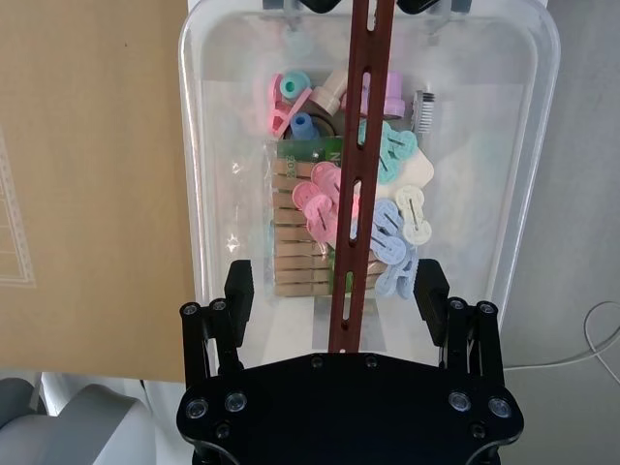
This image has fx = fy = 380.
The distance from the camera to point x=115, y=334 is 0.47 m.
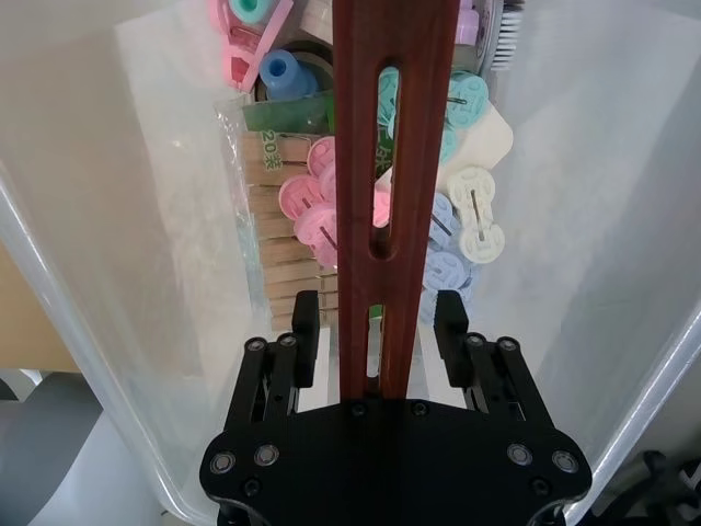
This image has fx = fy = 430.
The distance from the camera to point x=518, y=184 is 0.24 m.
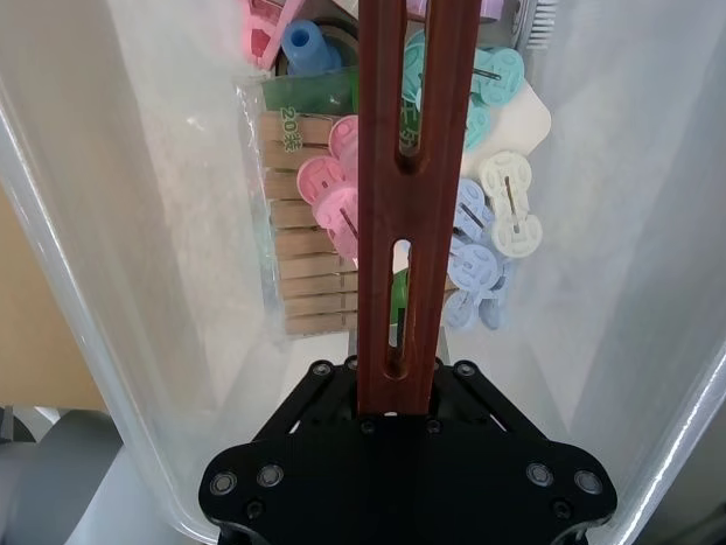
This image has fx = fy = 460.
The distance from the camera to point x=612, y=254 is 0.28 m.
